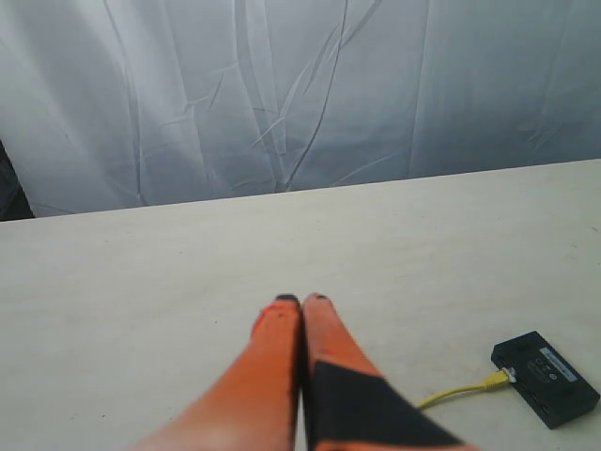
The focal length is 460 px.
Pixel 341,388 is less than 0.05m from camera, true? no
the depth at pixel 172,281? about 0.600m
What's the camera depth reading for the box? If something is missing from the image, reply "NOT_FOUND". about 0.442m
